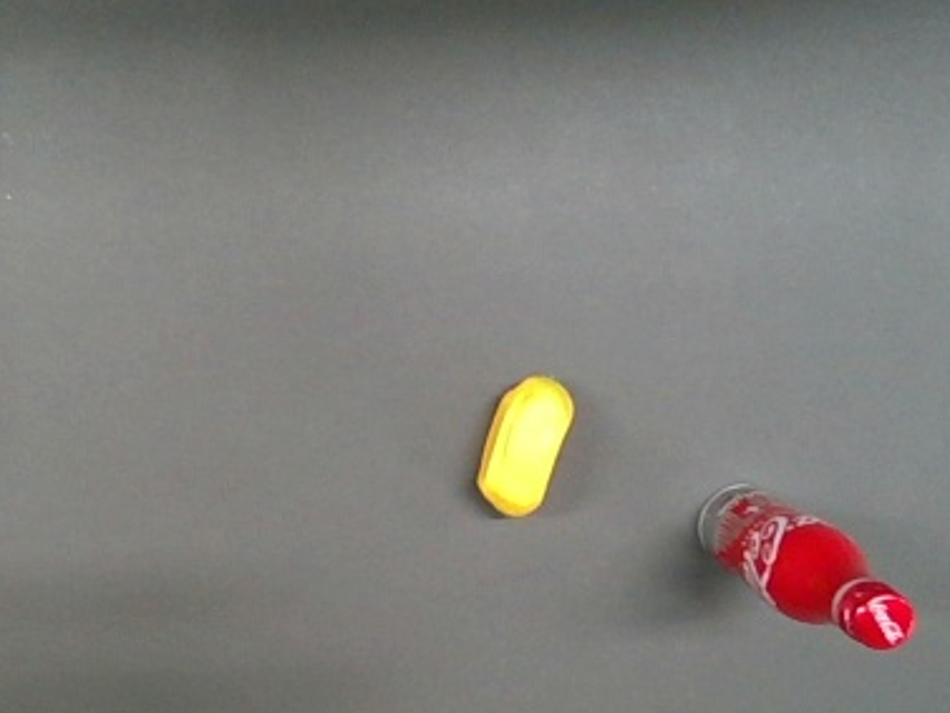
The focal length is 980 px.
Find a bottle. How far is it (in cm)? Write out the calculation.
Location: (795, 560)
Edges: (785, 613), (829, 526)
Apparent span = √((829 - 785)² + (613 - 526)²) = 97 px
Physical span ≈ 4.9 cm
Distance from the camera = focal length × physical span / apparent span = 980 × 4.9 / 97 = 49.5 cm
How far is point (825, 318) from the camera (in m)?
0.58
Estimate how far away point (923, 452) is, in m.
0.59
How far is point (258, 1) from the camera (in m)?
0.56
